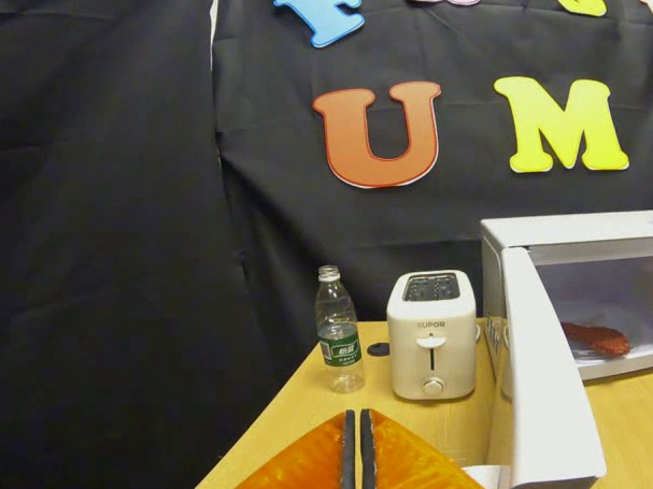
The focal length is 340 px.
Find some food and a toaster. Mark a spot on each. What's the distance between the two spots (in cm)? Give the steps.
Food: pixel (608, 342), depth ≈ 40.2 cm
Toaster: pixel (430, 310), depth ≈ 41.6 cm
Offset across the image ≈ 28.0 cm
Depth offset = 41.6 - 40.2 = 1.4 cm
Total distance = √(offset across the image² + depth offset²) = √(28.0² + 1.4²) = 28.0 cm
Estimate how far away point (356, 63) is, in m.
0.730
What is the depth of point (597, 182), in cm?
71.3
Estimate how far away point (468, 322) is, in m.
0.411
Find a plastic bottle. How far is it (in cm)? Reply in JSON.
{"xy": [335, 315], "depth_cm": 46.3}
